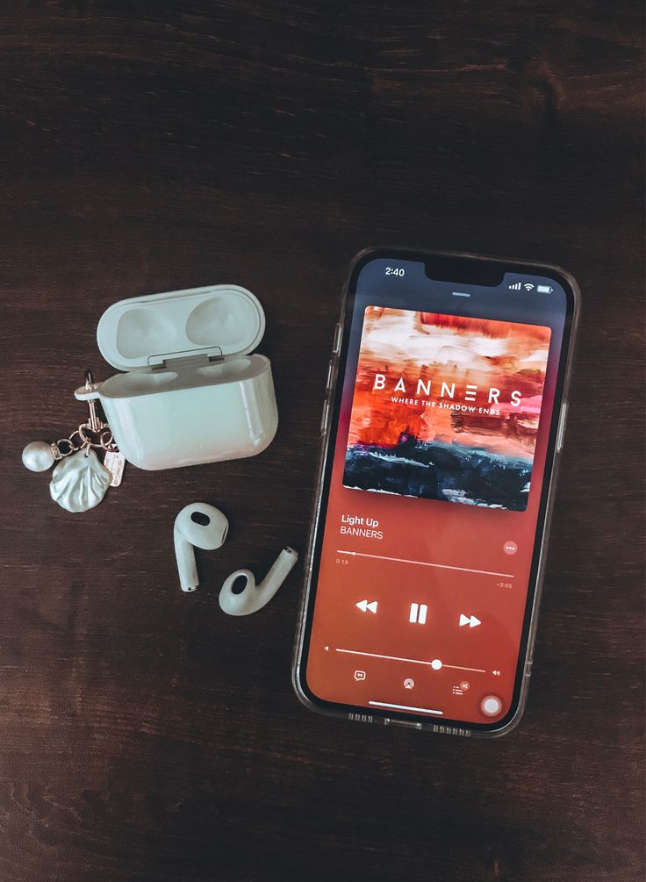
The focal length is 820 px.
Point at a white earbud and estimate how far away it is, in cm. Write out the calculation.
Location: (197, 535)
Opposite edges: (182, 590), (207, 505)
Size in the image = sqrt((207 - 182)^2 + (590 - 505)^2) = 89 px
True size: about 3.1 cm
Distance = focal length * true size / size in the image = 820 * 3.1 / 89 = 28.6 cm
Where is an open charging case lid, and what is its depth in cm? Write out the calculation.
Location: (181, 326)
Opposite edges: (96, 338), (264, 315)
Size in the image = sqrt((264 - 96)^2 + (338 - 315)^2) = 170 px
True size: about 5.8 cm
Distance = focal length * true size / size in the image = 820 * 5.8 / 170 = 28.0 cm
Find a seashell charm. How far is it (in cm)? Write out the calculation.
Location: (79, 482)
Opposite edges: (59, 505), (98, 458)
Size in the image = sqrt((98 - 59)^2 + (505 - 458)^2) = 61 px
True size: about 2.1 cm
Distance = focal length * true size / size in the image = 820 * 2.1 / 61 = 28.2 cm
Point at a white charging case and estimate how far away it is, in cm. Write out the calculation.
Location: (187, 376)
Opposite edges: (164, 294), (208, 462)
Size in the image = sqrt((208 - 164)^2 + (462 - 294)^2) = 174 px
True size: about 5.8 cm
Distance = focal length * true size / size in the image = 820 * 5.8 / 174 = 27.3 cm
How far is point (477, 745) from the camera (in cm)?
28.5
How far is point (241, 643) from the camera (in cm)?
28.8
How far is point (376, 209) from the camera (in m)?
0.280
